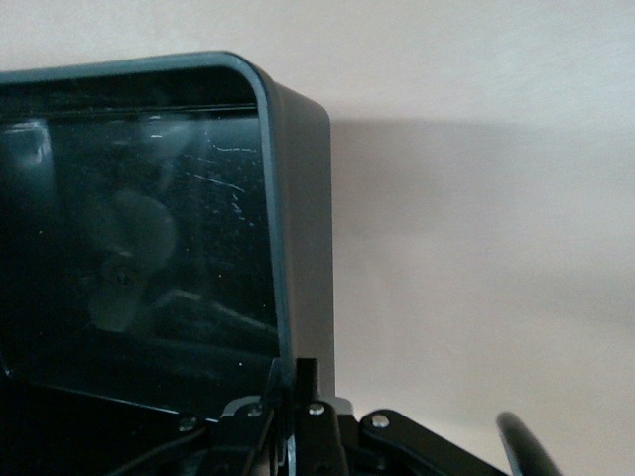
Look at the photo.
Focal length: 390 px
### From where this photo was taken, how far away is the surface at x=360, y=228?
Approximately 0.303 meters.

### What's the range from the camera to the surface at x=42, y=115?
Roughly 0.230 meters.

### From where this photo was taken, how far away is the surface at x=524, y=412?
The depth is 0.327 meters.

### Can you tell how far the surface at x=266, y=295 is from the camera?
0.231 meters, roughly.

### i need the depth for the surface at x=37, y=308
I'd estimate 0.278 meters.

### Is the surface at x=112, y=415 at less than 0.3 meters from the camera? Answer yes or no.
Yes.

### How far does the camera sit from the surface at x=111, y=103?
I'd say 0.185 meters.

